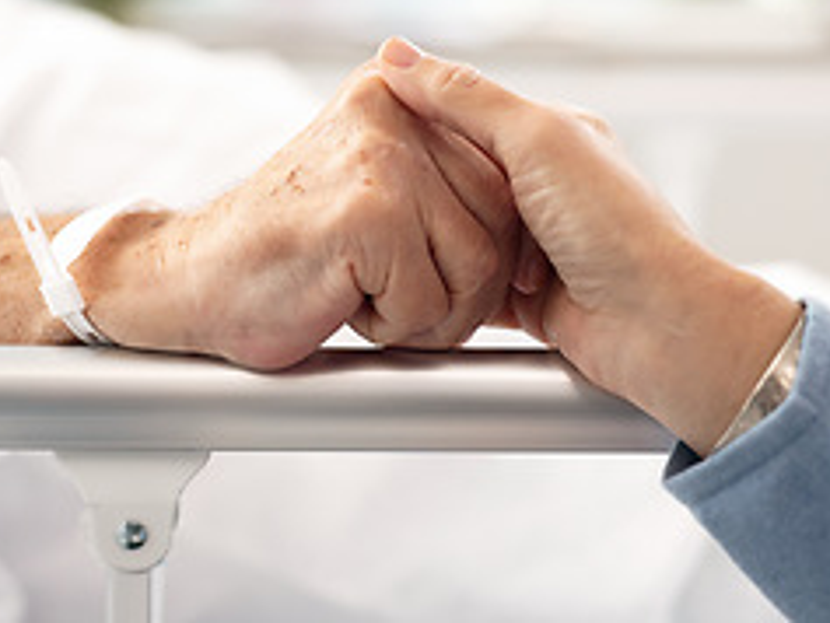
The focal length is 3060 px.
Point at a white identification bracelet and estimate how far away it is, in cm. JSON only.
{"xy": [47, 257], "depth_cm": 109.9}
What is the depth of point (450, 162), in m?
1.09
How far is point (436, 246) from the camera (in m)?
1.09
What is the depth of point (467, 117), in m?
1.08
